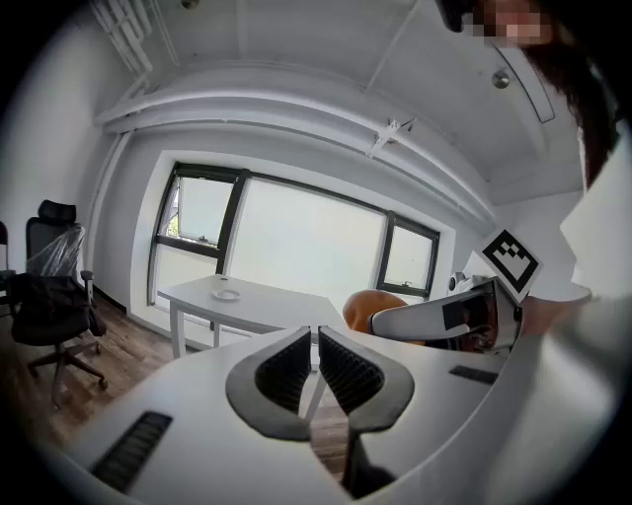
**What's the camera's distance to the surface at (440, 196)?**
approximately 131.0 centimeters

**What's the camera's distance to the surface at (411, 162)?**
approximately 101.6 centimeters

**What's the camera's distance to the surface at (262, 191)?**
approximately 143.5 centimeters

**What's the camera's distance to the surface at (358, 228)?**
approximately 162.3 centimeters

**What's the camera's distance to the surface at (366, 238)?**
approximately 164.2 centimeters

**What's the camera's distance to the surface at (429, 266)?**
approximately 178.1 centimeters

